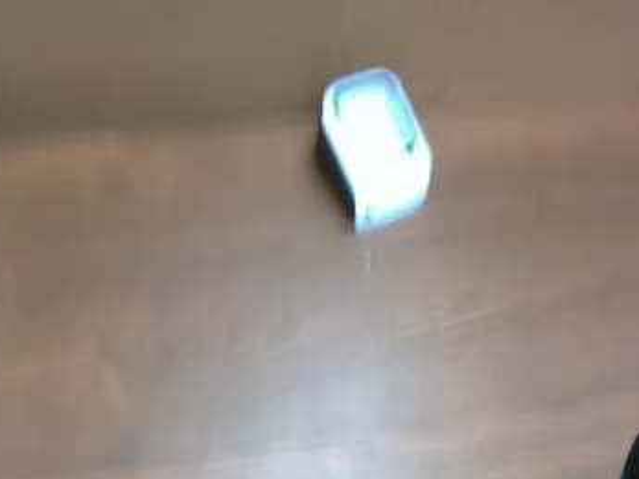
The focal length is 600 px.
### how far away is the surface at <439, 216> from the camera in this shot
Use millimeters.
Approx. 660 millimeters

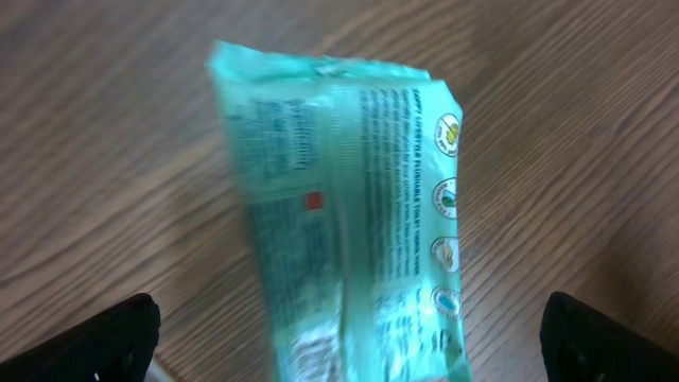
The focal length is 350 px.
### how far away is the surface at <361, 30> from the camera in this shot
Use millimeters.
Approx. 206 millimeters

